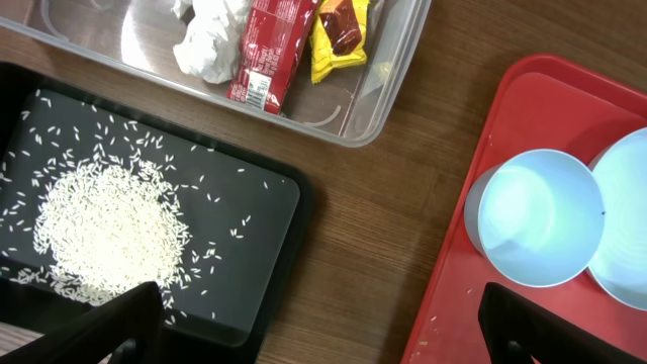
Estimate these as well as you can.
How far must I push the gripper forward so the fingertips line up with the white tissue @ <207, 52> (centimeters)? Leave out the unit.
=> 19
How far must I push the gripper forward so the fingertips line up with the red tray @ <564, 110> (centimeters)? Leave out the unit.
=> 26
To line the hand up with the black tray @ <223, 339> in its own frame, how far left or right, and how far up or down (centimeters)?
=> 9 left, 19 down
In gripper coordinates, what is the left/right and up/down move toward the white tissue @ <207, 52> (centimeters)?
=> 9 left, 5 up
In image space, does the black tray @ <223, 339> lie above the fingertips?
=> no
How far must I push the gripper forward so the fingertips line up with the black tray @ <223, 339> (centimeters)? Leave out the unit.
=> 13
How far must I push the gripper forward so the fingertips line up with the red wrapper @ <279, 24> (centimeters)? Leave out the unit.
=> 21
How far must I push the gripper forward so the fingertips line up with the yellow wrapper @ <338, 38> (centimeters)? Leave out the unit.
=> 22
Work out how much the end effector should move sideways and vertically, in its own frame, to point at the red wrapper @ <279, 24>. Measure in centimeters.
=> 3 left, 7 up
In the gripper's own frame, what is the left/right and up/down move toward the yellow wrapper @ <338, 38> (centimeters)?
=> 1 right, 6 up
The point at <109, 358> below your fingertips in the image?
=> yes
